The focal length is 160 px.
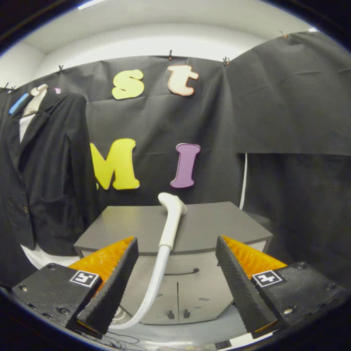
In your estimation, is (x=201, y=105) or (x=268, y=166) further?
(x=201, y=105)

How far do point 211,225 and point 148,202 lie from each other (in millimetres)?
549

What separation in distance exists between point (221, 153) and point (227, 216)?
531 millimetres

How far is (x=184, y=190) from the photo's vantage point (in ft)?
3.15

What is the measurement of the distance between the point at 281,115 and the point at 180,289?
32.44 inches

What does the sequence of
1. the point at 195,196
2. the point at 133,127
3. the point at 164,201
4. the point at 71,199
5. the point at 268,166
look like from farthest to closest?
the point at 195,196 → the point at 133,127 → the point at 268,166 → the point at 164,201 → the point at 71,199

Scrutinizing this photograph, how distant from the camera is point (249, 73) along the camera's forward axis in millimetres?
598

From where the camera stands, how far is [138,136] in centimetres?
83.1

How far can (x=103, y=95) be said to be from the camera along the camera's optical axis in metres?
0.76

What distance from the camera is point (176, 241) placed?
14.24 inches

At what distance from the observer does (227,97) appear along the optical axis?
2.698 feet

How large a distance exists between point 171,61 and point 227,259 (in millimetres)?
1146

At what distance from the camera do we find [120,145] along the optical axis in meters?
0.80

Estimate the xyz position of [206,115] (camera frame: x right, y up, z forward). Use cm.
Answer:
(18.3, 41.8, 86.6)

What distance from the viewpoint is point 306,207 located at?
1.564 ft

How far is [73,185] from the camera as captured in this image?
0.40 meters

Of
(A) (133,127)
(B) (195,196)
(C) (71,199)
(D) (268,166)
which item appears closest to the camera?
(C) (71,199)

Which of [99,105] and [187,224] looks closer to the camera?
[187,224]

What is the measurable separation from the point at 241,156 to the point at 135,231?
763 millimetres

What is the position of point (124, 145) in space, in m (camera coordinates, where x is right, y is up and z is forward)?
(-0.280, 0.187, 0.810)

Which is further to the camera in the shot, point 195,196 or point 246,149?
point 195,196

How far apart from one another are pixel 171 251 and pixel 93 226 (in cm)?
27.4

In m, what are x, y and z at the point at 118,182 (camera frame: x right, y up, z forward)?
(-0.316, -0.044, 0.836)
